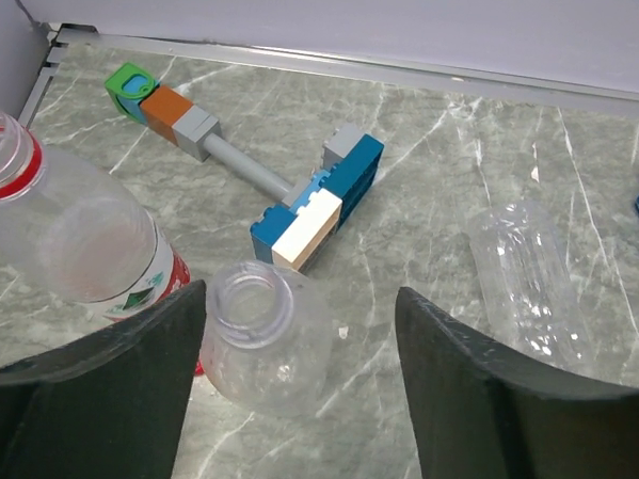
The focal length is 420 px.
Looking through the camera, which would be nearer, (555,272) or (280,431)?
(280,431)

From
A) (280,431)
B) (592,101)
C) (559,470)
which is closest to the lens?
(559,470)

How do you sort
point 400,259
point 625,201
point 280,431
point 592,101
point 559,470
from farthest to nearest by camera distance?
1. point 592,101
2. point 625,201
3. point 400,259
4. point 280,431
5. point 559,470

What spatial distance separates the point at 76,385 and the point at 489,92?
48.1cm

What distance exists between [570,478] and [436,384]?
4.6 cm

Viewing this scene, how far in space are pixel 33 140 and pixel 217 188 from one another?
239 mm

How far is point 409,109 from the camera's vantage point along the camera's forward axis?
1.437 ft

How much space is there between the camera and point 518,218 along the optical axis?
39.4 cm

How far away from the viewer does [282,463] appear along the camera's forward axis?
12.00 inches

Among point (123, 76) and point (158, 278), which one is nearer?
point (158, 278)

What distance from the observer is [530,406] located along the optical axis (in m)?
0.056

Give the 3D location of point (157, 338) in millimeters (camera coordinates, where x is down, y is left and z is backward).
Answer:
(25, 42, -106)

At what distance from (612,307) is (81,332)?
454 millimetres

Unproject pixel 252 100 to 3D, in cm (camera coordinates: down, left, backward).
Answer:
(-14.3, 6.9, -43.1)

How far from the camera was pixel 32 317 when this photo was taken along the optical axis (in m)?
0.334

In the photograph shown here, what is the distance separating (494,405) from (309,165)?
1.158 ft

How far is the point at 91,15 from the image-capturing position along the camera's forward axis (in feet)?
1.479

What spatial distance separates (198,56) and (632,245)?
0.476 m

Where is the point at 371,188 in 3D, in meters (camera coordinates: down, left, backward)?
(-0.049, -0.050, -0.399)

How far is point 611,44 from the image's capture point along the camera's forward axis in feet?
1.335

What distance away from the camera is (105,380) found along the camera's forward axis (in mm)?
80

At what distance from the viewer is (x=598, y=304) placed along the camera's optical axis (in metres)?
0.367

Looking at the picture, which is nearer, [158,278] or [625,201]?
[158,278]
